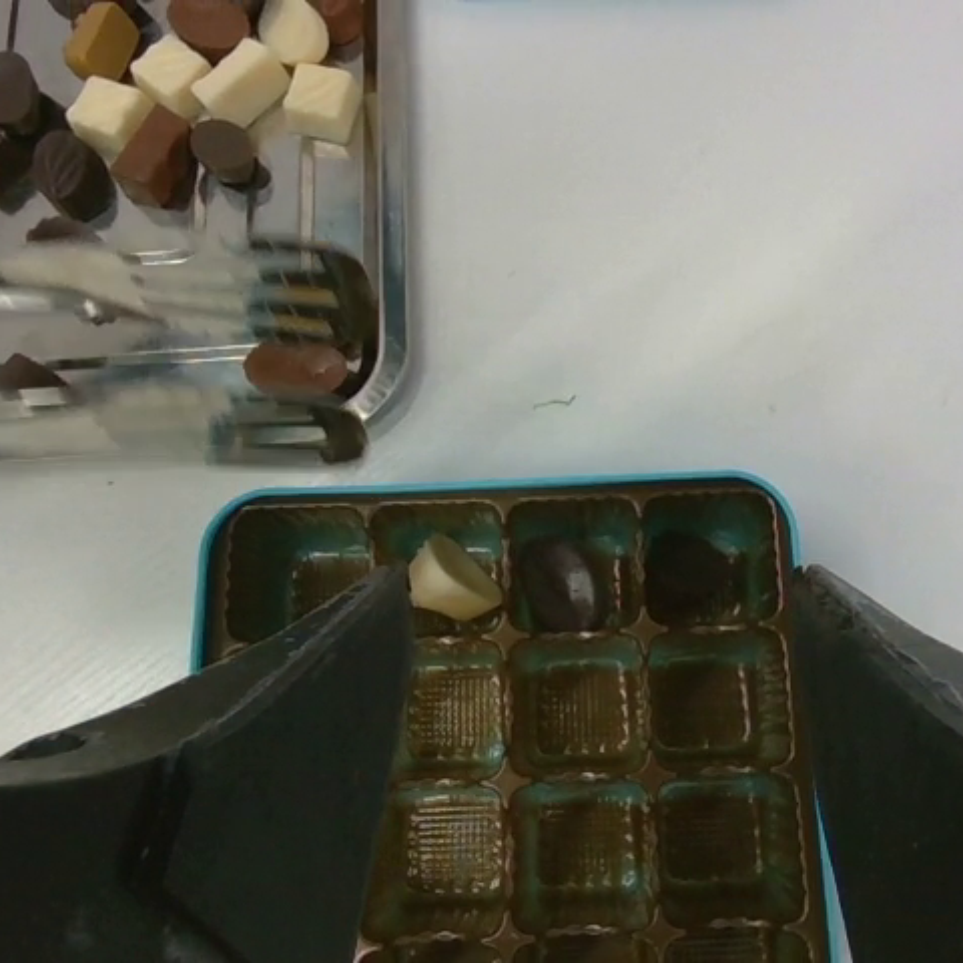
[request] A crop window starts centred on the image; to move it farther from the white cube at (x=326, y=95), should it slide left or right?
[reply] right
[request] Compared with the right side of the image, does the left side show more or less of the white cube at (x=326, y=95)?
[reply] more
